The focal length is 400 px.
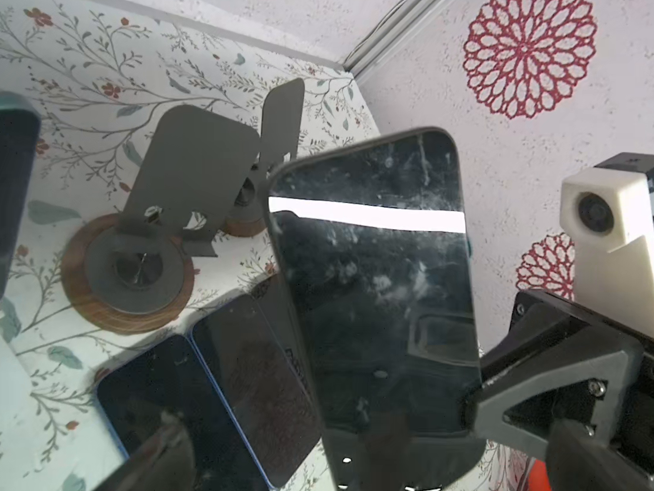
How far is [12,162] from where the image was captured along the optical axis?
0.556 ft

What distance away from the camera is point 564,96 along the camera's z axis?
0.576 meters

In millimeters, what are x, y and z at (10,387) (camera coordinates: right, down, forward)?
(-183, 77, 262)

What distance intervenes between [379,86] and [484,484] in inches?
26.13

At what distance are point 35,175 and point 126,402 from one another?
172mm

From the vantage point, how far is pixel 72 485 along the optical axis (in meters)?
0.270

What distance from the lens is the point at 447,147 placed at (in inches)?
5.26

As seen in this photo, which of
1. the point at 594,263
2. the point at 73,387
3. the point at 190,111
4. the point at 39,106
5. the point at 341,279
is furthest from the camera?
the point at 39,106

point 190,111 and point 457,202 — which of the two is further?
point 190,111

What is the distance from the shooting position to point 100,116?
0.374 m

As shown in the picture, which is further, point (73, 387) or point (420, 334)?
point (73, 387)

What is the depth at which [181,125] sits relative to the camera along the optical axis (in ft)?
0.812

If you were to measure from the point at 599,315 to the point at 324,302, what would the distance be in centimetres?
16.8

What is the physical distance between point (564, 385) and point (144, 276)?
0.299 m

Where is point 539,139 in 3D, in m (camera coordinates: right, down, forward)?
(0.355, -0.166, 0.612)

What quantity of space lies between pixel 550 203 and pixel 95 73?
2.093 feet

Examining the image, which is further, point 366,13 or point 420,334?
point 366,13

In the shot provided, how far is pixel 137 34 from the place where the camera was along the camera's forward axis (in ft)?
1.432

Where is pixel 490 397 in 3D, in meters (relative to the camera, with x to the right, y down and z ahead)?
(0.070, 0.061, 0.166)

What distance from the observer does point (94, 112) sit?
1.218 feet

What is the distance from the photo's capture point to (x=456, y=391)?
0.164m

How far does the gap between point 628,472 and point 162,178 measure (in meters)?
0.265

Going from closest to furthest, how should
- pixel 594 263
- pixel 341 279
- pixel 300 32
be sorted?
pixel 341 279
pixel 594 263
pixel 300 32
